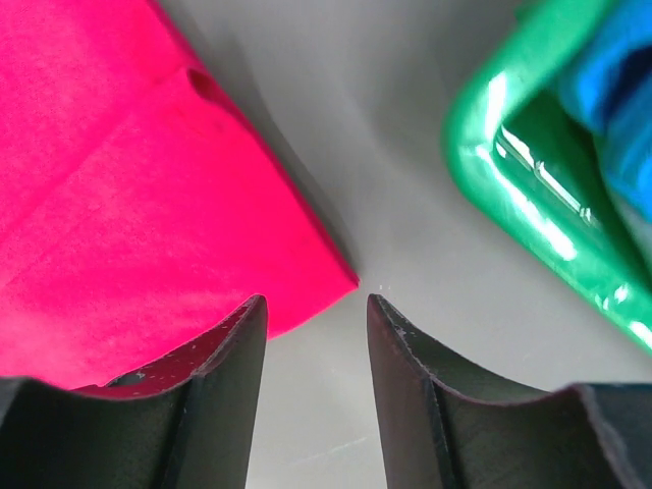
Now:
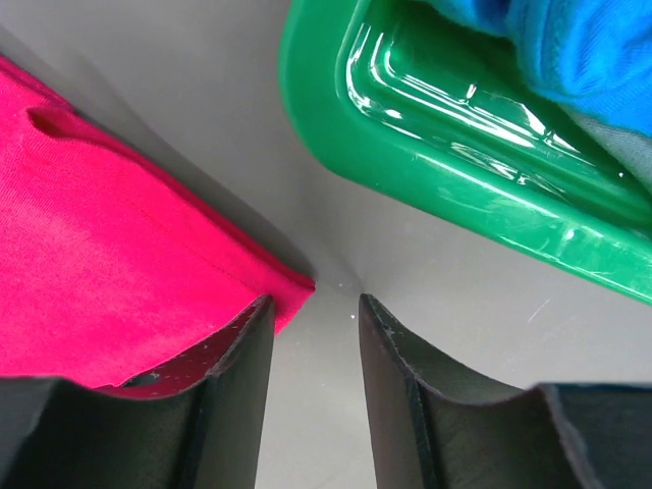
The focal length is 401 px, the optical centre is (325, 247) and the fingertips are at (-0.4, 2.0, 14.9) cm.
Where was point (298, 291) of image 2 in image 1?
[343, 285]
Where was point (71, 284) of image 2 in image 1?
[143, 224]
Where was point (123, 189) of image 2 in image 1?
[231, 155]
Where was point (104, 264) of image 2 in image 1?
[182, 211]
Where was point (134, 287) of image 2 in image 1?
[201, 241]
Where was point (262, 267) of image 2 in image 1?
[323, 255]
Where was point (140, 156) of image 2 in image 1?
[255, 130]
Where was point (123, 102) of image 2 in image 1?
[252, 82]
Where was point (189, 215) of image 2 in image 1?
[279, 192]
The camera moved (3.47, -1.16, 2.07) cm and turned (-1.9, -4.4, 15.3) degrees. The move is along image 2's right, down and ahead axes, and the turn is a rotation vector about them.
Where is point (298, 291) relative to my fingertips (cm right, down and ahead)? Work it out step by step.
In image 1: (343, 285)
Lens distortion: small
With the camera's turn undone = (343, 285) rotated by (1.9, 4.4, -15.3) degrees = (381, 262)
Disparity in x = 381 - 298 = 83 px
Pixels from centre = 381 - 325 = 56 px
Depth = (focal length * move right - pixels from centre * move ahead) / disparity = (401 * 3.47 - 56 * 2.07) / 83 = (1391.47 - 115.92) / 83 = 1275.55 / 83 = 15.4 cm
Right of the camera = (x - centre x) * depth / focal length = (298 - 325) * 15.4 / 401 = -1.0 cm
Down from the camera = (y - centre y) * depth / focal length = (291 - 247) * 15.4 / 401 = 1.7 cm
Offset = (right, down, depth) - fingertips = (-1.0, 1.7, 15.4) - (-0.4, 2.0, 14.9) = (-0.6, -0.3, 0.5) cm
Would the fingertips close on that exact spot? maybe
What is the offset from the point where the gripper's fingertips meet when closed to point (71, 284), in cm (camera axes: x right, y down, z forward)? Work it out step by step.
In image 1: (143, 224)
Lens distortion: small
With the camera's turn undone = (143, 224) rotated by (1.9, 4.4, -15.3) degrees = (177, 255)
Disparity in x = 177 - 71 = 106 px
Pixels from centre = 177 - 325 = -148 px
Depth = (focal length * move right - pixels from centre * move ahead) / disparity = (401 * 3.47 - (-148) * 2.07) / 106 = (1391.47 - (-306.36)) / 106 = 1697.83 / 106 = 16.0 cm
Right of the camera ≈ -10.3 cm
Down from the camera ≈ 1.5 cm
Offset = (right, down, depth) - fingertips = (-10.3, 1.5, 16.0) - (-0.4, 2.0, 14.9) = (-9.9, -0.5, 1.1) cm
Would the fingertips close on that exact spot? no
